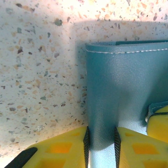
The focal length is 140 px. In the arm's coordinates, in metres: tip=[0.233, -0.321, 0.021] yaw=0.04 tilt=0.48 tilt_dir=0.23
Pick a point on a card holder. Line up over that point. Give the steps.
Card holder: pixel (136, 77)
Where the gripper would land: (102, 133)
Error right in the image ≈ 0.019 m
Error up in the image ≈ 0.040 m
Image right, in the arm's axes = (cos(yaw), sin(yaw)) = (cos(0.04), sin(0.04)) = (0.999, 0.040)
Image up, in the arm's axes = (-sin(yaw), cos(yaw)) = (-0.040, 0.999)
Move = error right × image right + error up × image up = 0.019 × (0.999, 0.040) + 0.040 × (-0.040, 0.999) = (0.017, 0.041) m
New position = tip + move = (0.233, -0.321) + (0.017, 0.041) = (0.250, -0.280) m
Distance to move = √(0.017² + 0.041²) = 0.044 m
Lined up before the move (within 0.02 m)? 0.044 ≥ 0.02, so no
